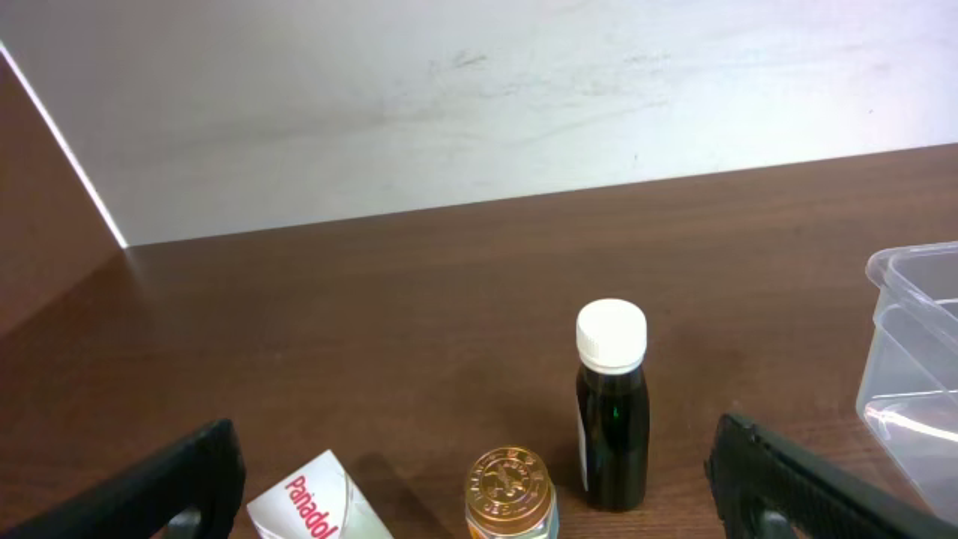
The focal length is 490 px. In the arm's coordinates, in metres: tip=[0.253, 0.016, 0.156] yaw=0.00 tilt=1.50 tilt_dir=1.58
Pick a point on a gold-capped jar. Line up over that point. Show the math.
Gold-capped jar: at (509, 491)
Where the gripper would land: below the picture
Error right in the picture ≈ -0.002 m
Error up in the picture ≈ 0.069 m
Picture right, in the arm's axes = (cos(yaw), sin(yaw)) = (cos(0.00), sin(0.00)) = (1.000, 0.000)
Picture up, in the arm's axes = (-sin(yaw), cos(yaw)) = (0.000, 1.000)
Move = error right * picture right + error up * picture up = -0.002 * (1.000, 0.000) + 0.069 * (0.000, 1.000) = (-0.002, 0.069) m
New position = tip + move = (0.253, 0.016) + (-0.002, 0.069) = (0.251, 0.085) m
Distance to move = sqrt((-0.002)^2 + 0.069^2) = 0.069 m
Lined up before the move (within 0.02 m)? 0.069 >= 0.02, so no
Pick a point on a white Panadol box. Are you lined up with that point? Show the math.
White Panadol box: at (313, 502)
Where the gripper would land: below the picture
Error right in the picture ≈ -0.105 m
Error up in the picture ≈ 0.089 m
Picture right, in the arm's axes = (cos(yaw), sin(yaw)) = (cos(0.00), sin(0.00)) = (1.000, 0.000)
Picture up, in the arm's axes = (-sin(yaw), cos(yaw)) = (0.000, 1.000)
Move = error right * picture right + error up * picture up = -0.105 * (1.000, 0.000) + 0.089 * (0.000, 1.000) = (-0.105, 0.089) m
New position = tip + move = (0.253, 0.016) + (-0.105, 0.089) = (0.148, 0.105) m
Distance to move = sqrt((-0.105)^2 + 0.089^2) = 0.138 m
Lined up (within 0.02 m)? 0.138 >= 0.02, so no
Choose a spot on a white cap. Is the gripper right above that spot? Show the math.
White cap: at (611, 334)
Where the gripper would land: below the picture
Error right in the picture ≈ 0.049 m
Error up in the picture ≈ 0.099 m
Picture right, in the arm's axes = (cos(yaw), sin(yaw)) = (cos(0.00), sin(0.00)) = (1.000, 0.000)
Picture up, in the arm's axes = (-sin(yaw), cos(yaw)) = (0.000, 1.000)
Move = error right * picture right + error up * picture up = 0.049 * (1.000, 0.000) + 0.099 * (0.000, 1.000) = (0.049, 0.099) m
New position = tip + move = (0.253, 0.016) + (0.049, 0.099) = (0.302, 0.115) m
Distance to move = sqrt(0.049^2 + 0.099^2) = 0.110 m
Lined up (within 0.02 m)? 0.110 >= 0.02, so no
